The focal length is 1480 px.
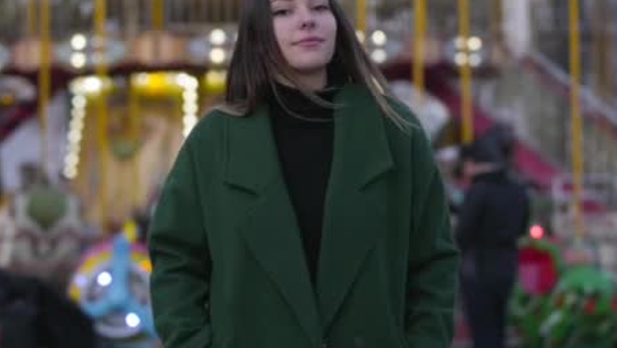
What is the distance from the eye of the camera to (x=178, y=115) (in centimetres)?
1668

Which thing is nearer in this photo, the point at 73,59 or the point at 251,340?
the point at 251,340

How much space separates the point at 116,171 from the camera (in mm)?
16380

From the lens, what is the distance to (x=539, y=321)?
8500mm

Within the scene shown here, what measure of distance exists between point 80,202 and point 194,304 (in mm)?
9093

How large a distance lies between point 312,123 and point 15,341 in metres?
4.22

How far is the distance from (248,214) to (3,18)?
13.1 m

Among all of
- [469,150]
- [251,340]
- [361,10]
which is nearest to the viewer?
[251,340]

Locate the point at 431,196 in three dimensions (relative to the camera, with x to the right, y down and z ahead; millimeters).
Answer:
(270, 50, 3239)

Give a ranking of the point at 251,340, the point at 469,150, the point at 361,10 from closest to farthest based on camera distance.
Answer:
the point at 251,340 < the point at 469,150 < the point at 361,10

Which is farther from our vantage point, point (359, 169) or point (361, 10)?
point (361, 10)

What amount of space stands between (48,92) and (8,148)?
119 inches

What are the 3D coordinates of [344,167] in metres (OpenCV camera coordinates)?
(0.07, -0.01, 3.08)

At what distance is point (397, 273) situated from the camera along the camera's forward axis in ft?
10.2

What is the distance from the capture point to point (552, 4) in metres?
39.1

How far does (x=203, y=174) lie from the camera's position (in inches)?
124

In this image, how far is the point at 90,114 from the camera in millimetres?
17328

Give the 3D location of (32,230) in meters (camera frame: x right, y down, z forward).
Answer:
(-2.18, 0.45, 11.67)

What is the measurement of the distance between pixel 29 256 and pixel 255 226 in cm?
878

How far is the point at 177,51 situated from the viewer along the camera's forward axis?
14.8 m

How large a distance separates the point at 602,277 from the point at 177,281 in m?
6.54

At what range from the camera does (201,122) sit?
3216 millimetres
